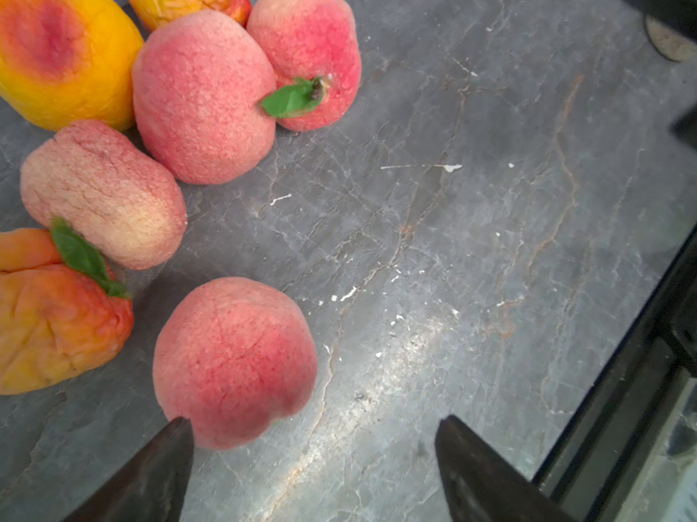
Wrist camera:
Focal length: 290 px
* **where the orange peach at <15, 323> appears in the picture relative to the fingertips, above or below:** above
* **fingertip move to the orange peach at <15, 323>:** left by 110 mm, then up by 21 mm, then forward by 25 mm
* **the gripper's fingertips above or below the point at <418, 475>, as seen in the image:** above
